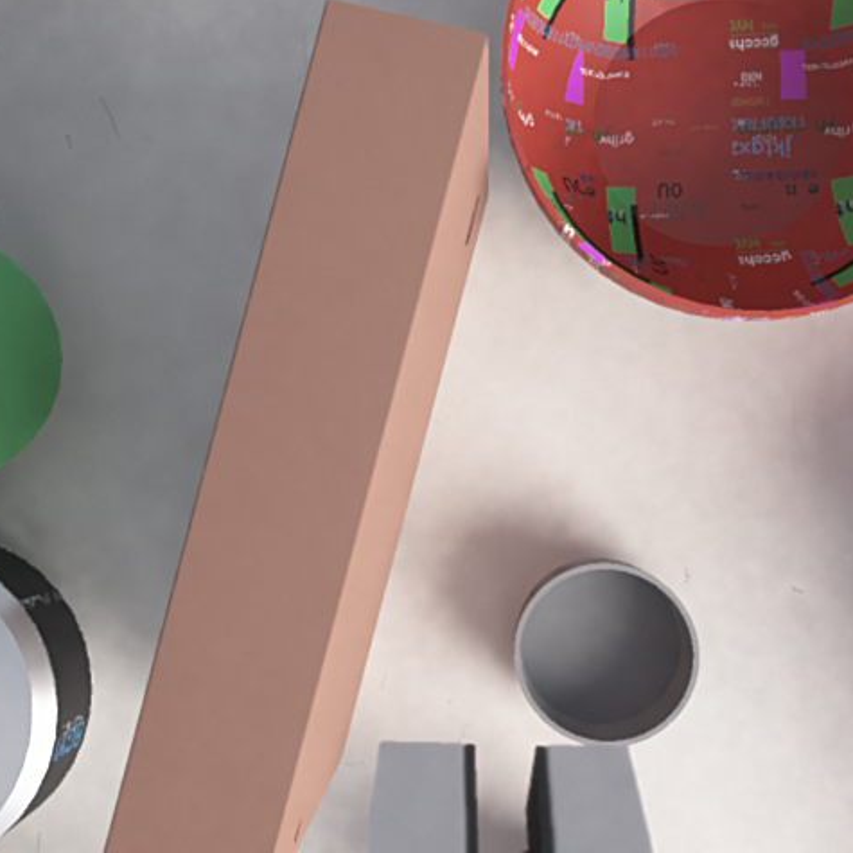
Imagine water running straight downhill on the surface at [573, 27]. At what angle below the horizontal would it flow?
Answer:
50 degrees.
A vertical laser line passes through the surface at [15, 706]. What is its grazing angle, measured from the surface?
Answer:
90 degrees.
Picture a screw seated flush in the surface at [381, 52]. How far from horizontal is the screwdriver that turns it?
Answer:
90 degrees.
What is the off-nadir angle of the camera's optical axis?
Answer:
4 degrees.
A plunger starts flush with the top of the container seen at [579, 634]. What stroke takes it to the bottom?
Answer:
17 mm.
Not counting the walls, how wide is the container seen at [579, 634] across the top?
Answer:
43 mm.
